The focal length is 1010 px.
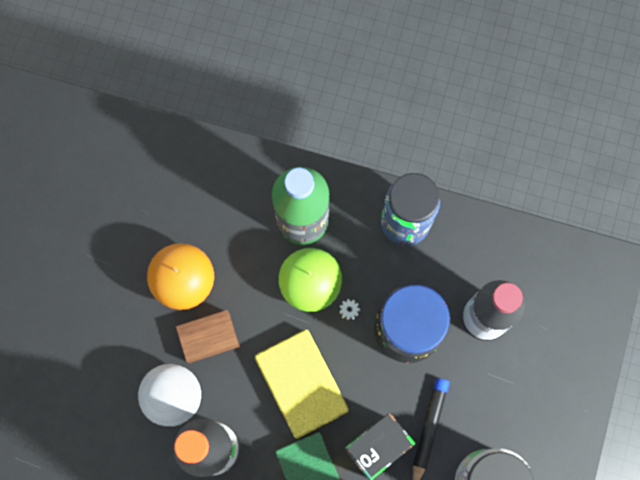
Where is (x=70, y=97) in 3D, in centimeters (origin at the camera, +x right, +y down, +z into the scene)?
(-32.0, -18.3, 129.8)

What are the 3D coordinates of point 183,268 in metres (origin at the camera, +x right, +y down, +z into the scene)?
(-0.159, 0.033, 1.178)

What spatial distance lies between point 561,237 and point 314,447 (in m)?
0.400

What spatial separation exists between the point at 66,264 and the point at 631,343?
1093 millimetres

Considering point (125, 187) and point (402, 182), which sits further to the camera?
point (125, 187)

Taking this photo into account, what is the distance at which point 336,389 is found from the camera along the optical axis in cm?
119.6

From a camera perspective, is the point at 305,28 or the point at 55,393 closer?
the point at 55,393

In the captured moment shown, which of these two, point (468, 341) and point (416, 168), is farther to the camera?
point (416, 168)

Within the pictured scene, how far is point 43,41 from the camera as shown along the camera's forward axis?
78.64 inches

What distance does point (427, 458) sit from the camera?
3.899ft

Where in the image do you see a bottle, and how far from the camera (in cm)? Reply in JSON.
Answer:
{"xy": [301, 205], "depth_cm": 111.7}

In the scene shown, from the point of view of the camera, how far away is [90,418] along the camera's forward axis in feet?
3.979

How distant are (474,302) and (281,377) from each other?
246 millimetres

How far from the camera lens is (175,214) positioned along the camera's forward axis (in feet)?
4.152

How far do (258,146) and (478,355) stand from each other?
1.240ft

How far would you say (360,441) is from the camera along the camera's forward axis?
111.7cm

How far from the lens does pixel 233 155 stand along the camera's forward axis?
1.281 meters

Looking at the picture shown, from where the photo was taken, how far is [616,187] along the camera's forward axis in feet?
6.340

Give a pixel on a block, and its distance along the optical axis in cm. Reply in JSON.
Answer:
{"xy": [207, 336], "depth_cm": 121.1}
